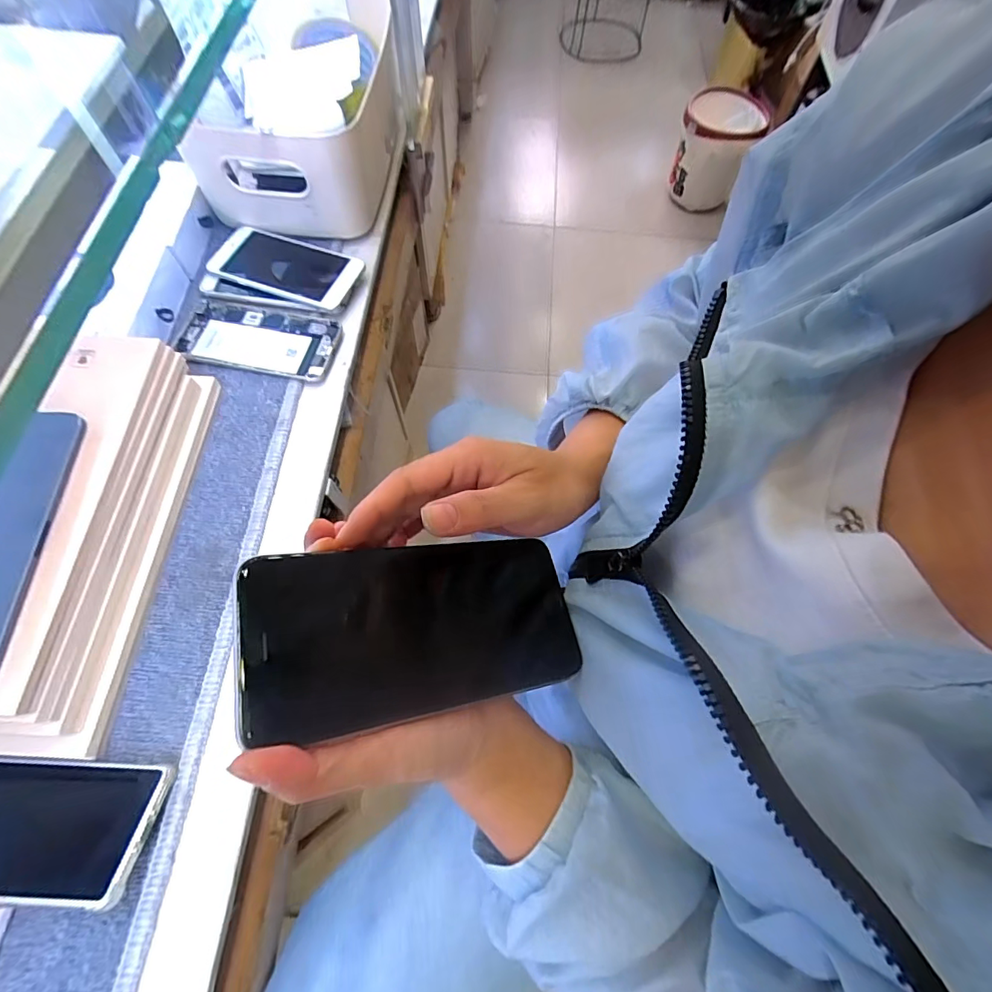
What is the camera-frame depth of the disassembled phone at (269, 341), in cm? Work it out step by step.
Edges: (185, 327), (335, 354)
True size across the line of sight ≈ 15.6 cm
Size in the image = sqrt((335 - 185)^2 + (354 - 327)^2) = 152 px
Focal length ≈ 470 px
Depth = focal length * true size / size in the image = 470 * 15.6 / 152 = 48.2 cm
